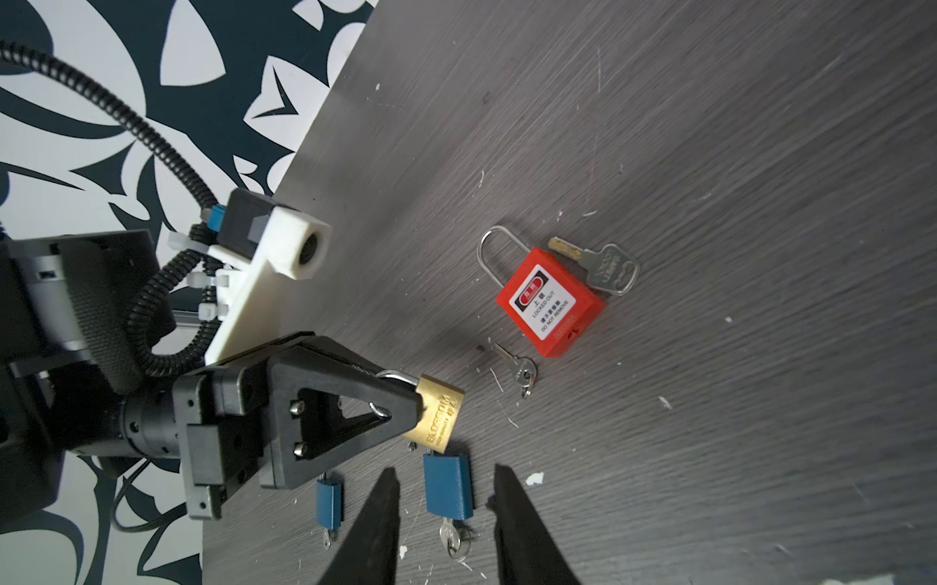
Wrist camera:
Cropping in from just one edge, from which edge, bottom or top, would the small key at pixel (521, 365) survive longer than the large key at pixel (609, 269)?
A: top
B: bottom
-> A
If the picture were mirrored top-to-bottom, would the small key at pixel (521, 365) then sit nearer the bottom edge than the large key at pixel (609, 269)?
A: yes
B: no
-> B
